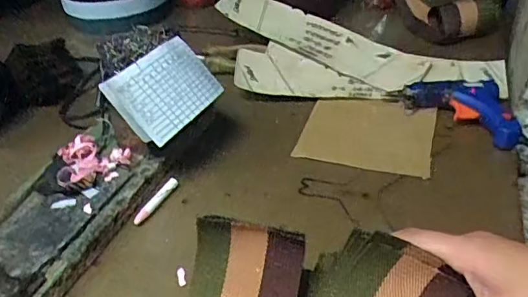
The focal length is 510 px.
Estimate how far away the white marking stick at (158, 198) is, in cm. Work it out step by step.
Opposite edges: (176, 179), (134, 224)
Physical span ≈ 5.6 cm
Span in the image = sqrt((176 - 134)^2 + (224 - 179)^2) = 62 px
Distance = focal length * physical span / span in the image = 510 * 5.6 / 62 = 46.1 cm
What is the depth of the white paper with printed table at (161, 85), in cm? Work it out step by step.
Opposite edges: (124, 120), (199, 58)
Physical span ≈ 8.8 cm
Span in the image = sqrt((199 - 124)^2 + (120 - 58)^2) = 97 px
Distance = focal length * physical span / span in the image = 510 * 8.8 / 97 = 46.3 cm
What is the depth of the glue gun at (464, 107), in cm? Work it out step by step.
Opposite edges: (405, 88), (520, 140)
Physical span ≈ 13.5 cm
Span in the image = sqrt((520 - 405)^2 + (140 - 88)^2) = 126 px
Distance = focal length * physical span / span in the image = 510 * 13.5 / 126 = 54.6 cm
